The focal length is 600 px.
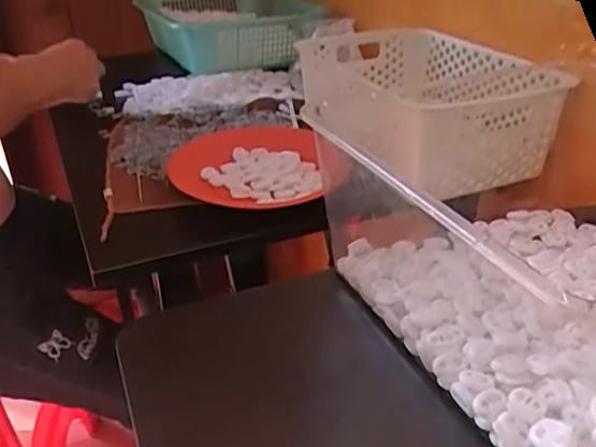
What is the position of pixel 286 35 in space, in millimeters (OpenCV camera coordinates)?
(-23, -361, 1155)

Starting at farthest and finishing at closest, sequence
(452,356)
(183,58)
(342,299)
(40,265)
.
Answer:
(183,58) > (40,265) > (342,299) > (452,356)

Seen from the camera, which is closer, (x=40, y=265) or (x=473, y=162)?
(x=473, y=162)

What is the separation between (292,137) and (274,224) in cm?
20.5

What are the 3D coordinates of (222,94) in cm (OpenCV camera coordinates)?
(-12.7, -21.8, 101.1)

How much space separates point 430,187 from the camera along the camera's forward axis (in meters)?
0.62

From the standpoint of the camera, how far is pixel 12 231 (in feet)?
2.84

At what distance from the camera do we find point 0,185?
33.83 inches

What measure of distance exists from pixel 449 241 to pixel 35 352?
56.3 centimetres

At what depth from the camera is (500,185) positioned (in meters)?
0.65

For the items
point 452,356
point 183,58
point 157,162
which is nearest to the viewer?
point 452,356

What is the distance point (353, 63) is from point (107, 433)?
96.3 cm

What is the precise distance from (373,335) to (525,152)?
314 mm

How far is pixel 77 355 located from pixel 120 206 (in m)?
0.29

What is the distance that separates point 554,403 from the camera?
1.195 feet

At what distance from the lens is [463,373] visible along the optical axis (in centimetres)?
38.4

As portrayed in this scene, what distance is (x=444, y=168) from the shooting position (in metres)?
0.62

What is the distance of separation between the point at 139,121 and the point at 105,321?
0.943ft

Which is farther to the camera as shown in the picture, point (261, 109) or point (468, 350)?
point (261, 109)

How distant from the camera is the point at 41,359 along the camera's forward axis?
0.79 meters

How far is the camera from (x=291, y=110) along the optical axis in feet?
2.72

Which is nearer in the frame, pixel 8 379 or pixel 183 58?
pixel 8 379

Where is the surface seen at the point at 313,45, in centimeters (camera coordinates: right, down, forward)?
(2.2, -25.9, 87.5)
